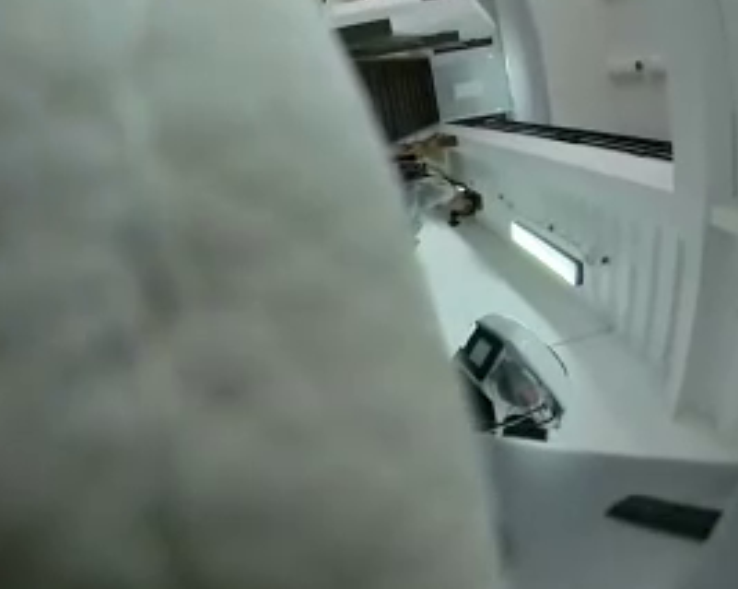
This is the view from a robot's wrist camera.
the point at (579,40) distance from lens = 5.6 m
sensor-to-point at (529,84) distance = 6.5 m
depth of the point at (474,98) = 6.7 m
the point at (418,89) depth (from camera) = 5.7 m
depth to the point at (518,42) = 6.3 m
